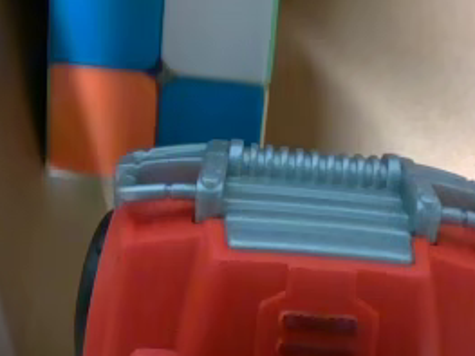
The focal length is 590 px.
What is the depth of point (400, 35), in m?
0.184
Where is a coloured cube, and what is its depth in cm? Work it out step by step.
Location: (221, 8)
Endpoints: (164, 15), (275, 27)
Apparent size = sqrt((275 - 164)**2 + (27 - 15)**2) = 112 px
Actual size ~ 2.5 cm
Depth = focal length * actual size / apparent size = 590 * 2.5 / 112 = 13.2 cm
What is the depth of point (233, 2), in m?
0.131
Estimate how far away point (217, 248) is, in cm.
7.3
